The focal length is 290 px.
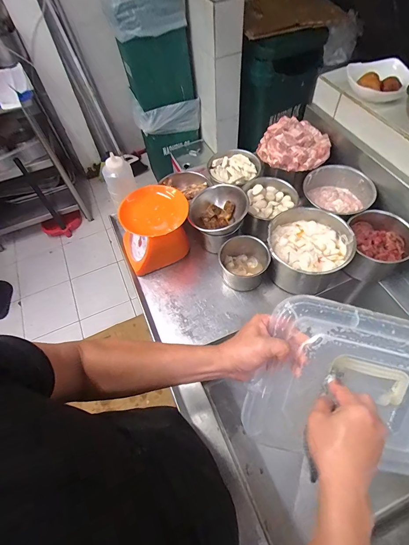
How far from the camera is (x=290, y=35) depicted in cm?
117.7

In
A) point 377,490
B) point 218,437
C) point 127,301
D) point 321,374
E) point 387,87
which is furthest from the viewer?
point 127,301

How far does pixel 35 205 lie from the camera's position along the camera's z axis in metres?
1.44

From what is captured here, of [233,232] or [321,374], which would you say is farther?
[233,232]

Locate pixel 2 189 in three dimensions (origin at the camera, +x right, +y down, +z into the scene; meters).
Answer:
(-0.939, -0.388, 1.356)

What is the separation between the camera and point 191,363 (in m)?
0.40

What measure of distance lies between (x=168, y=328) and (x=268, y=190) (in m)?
0.44

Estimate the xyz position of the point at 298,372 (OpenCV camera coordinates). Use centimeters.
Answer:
(13.3, 14.1, 41.3)

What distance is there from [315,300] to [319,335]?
0.159ft

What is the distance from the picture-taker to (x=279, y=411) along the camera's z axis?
42.1 cm

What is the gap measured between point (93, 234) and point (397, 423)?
1.54 meters

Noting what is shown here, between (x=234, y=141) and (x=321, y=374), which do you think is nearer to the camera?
(x=321, y=374)

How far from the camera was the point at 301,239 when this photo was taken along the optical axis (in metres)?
0.70

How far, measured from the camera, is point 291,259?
66.1 cm

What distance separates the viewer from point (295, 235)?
704mm

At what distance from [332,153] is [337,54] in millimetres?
1124

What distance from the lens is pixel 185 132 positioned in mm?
1540

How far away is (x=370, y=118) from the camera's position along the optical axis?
26.09 inches

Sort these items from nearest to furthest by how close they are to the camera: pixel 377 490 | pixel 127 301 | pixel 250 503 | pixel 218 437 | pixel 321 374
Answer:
pixel 321 374 < pixel 250 503 < pixel 218 437 < pixel 377 490 < pixel 127 301

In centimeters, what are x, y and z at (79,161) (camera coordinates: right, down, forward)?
(-69.0, -61.0, 160.5)

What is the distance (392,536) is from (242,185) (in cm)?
92.3

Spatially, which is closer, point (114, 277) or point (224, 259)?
point (224, 259)

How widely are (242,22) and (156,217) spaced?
89.2 centimetres
